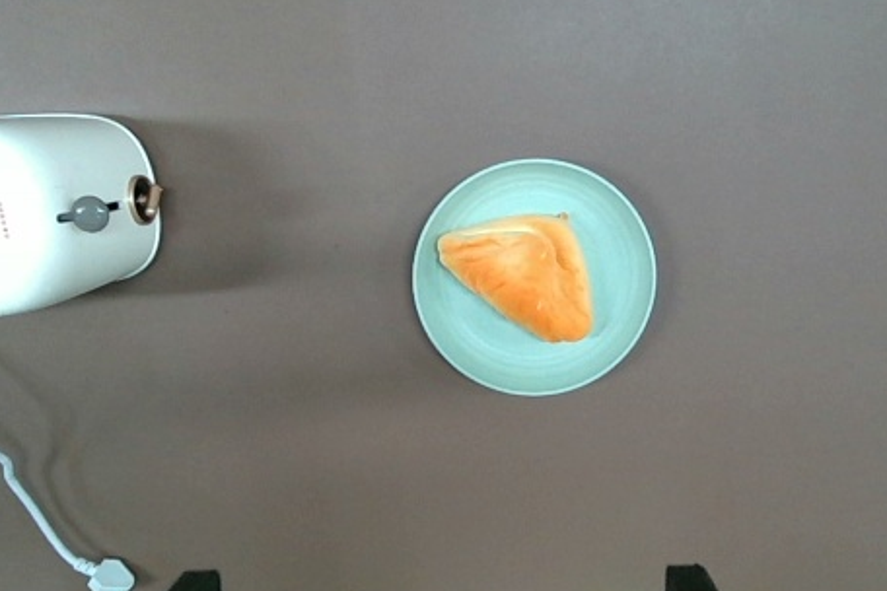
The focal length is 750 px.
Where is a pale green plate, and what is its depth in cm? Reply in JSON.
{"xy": [617, 341], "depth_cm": 63.4}
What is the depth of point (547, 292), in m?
0.597
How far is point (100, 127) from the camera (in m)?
0.575
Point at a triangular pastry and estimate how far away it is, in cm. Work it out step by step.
Position in the image: (524, 273)
Edges: (502, 221), (531, 334)
Apparent size = sqrt((531 - 502)^2 + (334 - 221)^2) = 117 px
Actual size: about 9.6 cm
Depth = focal length * actual size / apparent size = 750 * 9.6 / 117 = 61.5 cm
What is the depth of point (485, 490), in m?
0.686
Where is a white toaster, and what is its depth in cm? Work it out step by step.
Position in the image: (14, 214)
Edges: (5, 118), (18, 312)
Apparent size = sqrt((18 - 5)^2 + (312 - 118)^2) = 194 px
Actual size: about 12.9 cm
Depth = focal length * actual size / apparent size = 750 * 12.9 / 194 = 49.9 cm
